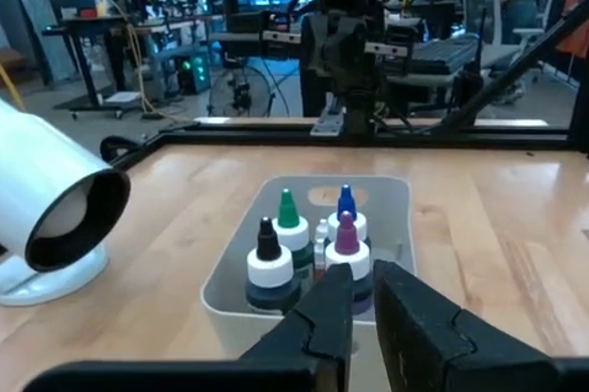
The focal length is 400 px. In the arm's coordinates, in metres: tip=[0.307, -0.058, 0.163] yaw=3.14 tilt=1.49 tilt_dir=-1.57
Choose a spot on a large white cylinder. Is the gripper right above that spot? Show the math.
Large white cylinder: pixel (7, 167)
Going straight down, the gripper lands: below the picture
Error right in the picture ≈ -0.259 m
Error up in the picture ≈ 0.203 m
Picture right, in the arm's axes = (cos(yaw), sin(yaw)) = (cos(3.14), sin(3.14)) = (-1.000, 0.002)
Picture up, in the arm's axes = (-sin(yaw), cos(yaw)) = (-0.002, -1.000)
Move = error right × picture right + error up × picture up = -0.259 × (-1.000, 0.002) + 0.203 × (-0.002, -1.000) = (0.259, -0.204) m
Goal = tip + move = (0.307, -0.058) + (0.259, -0.204) = (0.566, -0.262) m
Length of the move = √(0.259² + (-0.204)²) = 0.330 m
Lined up (within 0.02 m)? 0.330 ≥ 0.02, so no
